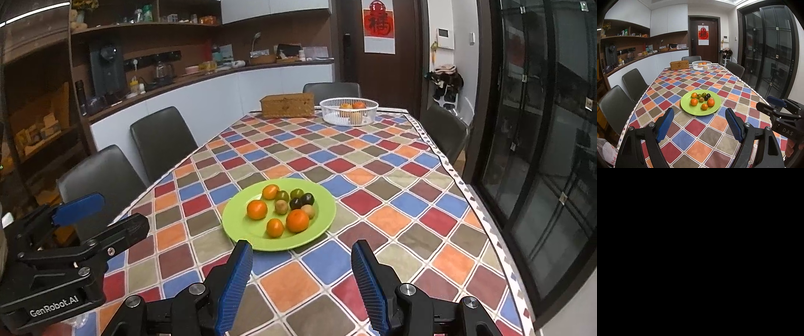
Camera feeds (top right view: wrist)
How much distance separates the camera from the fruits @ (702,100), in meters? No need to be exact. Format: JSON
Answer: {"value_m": 0.43}
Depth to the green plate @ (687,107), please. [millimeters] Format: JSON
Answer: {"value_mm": 396}
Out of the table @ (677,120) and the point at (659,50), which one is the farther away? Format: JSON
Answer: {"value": "point at (659,50)"}
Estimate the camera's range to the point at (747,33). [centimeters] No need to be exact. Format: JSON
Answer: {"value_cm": 132}
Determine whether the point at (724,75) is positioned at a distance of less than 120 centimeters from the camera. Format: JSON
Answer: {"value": true}
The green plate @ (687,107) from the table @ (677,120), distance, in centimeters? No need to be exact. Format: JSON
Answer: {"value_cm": 9}
